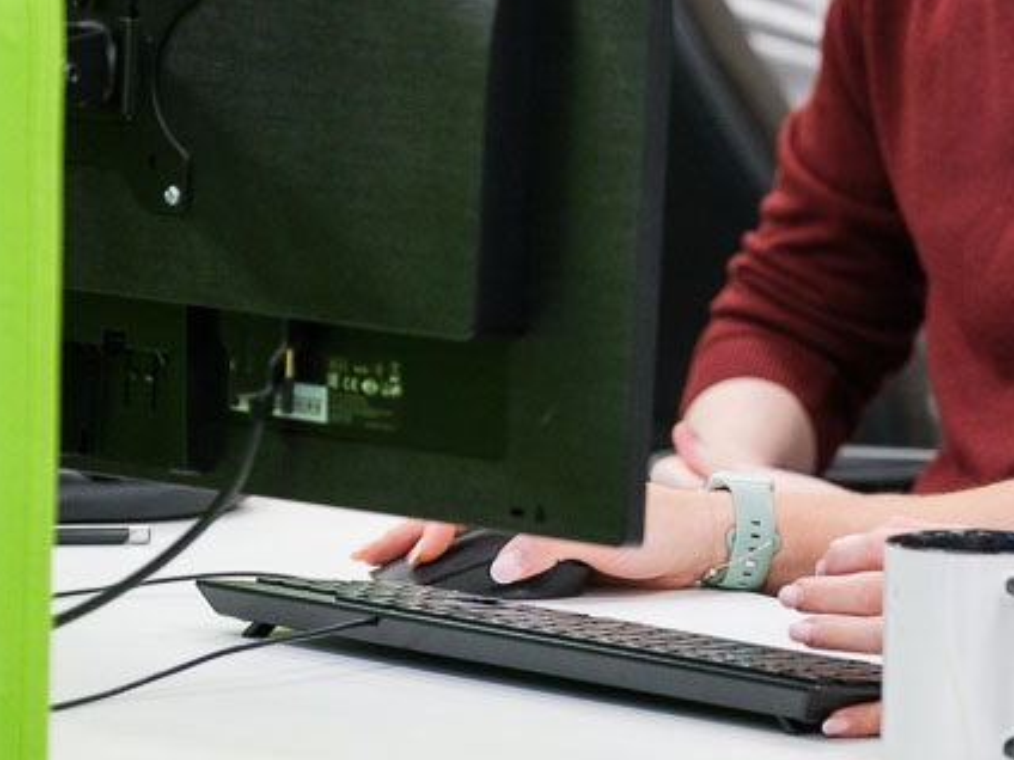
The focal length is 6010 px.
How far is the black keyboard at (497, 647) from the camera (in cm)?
256.2
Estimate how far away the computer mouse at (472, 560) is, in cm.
273.1
